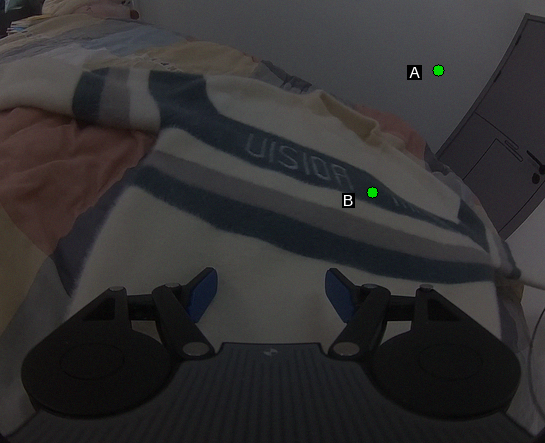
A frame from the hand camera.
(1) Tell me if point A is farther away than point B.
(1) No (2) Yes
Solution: 2
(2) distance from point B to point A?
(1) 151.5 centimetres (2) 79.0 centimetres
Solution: 1
